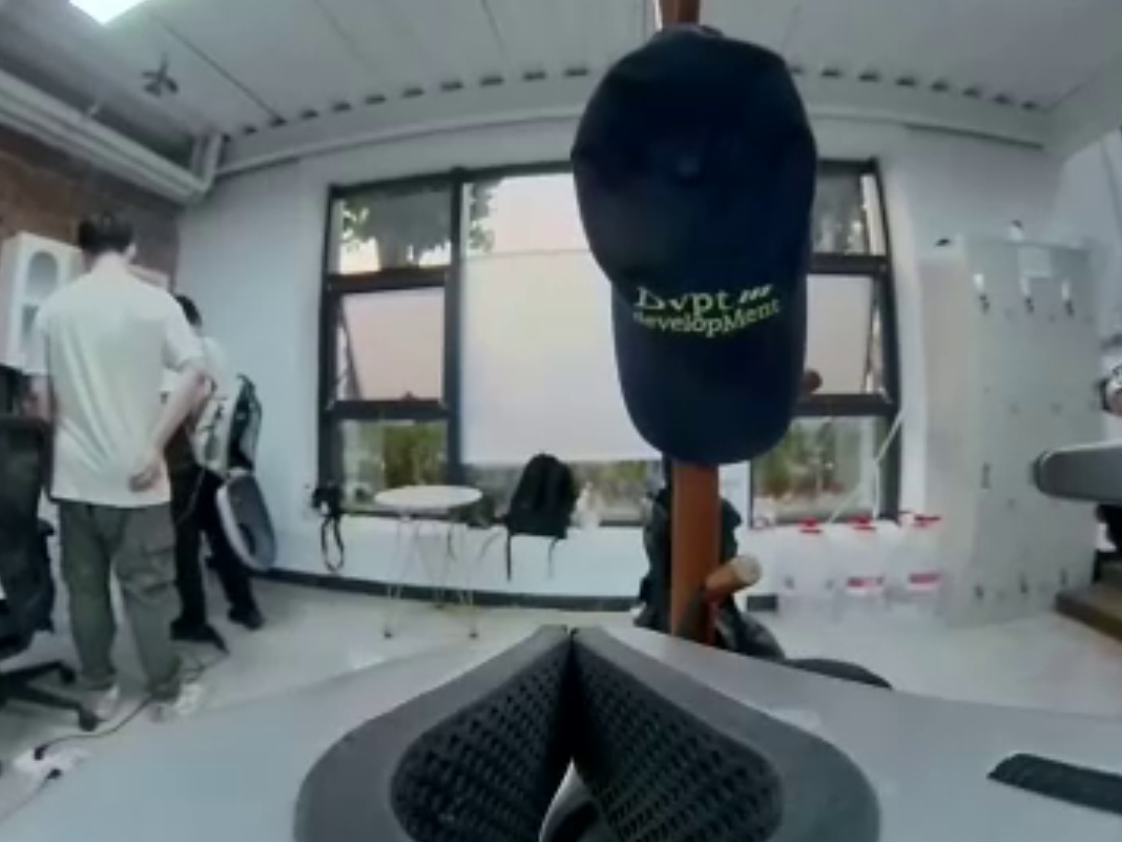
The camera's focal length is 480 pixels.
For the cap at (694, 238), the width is 128 mm.
